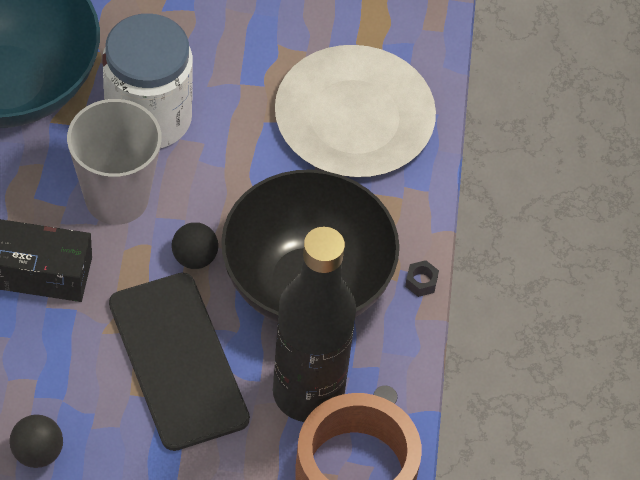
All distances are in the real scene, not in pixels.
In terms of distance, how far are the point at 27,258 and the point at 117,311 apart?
0.287 feet

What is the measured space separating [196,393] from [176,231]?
0.148m

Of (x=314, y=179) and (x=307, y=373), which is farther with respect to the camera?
(x=314, y=179)

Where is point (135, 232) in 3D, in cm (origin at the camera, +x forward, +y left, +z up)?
(192.6, 15.9, 0.6)

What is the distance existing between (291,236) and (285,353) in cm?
18.8

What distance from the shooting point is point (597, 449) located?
99.89 inches

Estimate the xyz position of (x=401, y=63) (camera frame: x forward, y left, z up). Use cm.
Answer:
(202.0, -7.4, 16.0)

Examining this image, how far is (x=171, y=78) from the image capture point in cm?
189.3

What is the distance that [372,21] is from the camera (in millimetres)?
2061

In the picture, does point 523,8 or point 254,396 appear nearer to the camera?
point 254,396

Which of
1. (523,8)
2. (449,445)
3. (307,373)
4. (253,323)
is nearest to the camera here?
(307,373)

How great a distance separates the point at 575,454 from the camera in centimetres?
253.2

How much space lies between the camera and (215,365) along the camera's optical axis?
1.852 m

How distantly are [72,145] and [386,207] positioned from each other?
0.283 meters

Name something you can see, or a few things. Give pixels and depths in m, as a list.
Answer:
- ball (195, 245): 1.879 m
- bottle (314, 329): 1.715 m

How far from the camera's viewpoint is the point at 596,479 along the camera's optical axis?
8.258 ft

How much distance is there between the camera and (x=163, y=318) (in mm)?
1873

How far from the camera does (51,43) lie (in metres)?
2.014
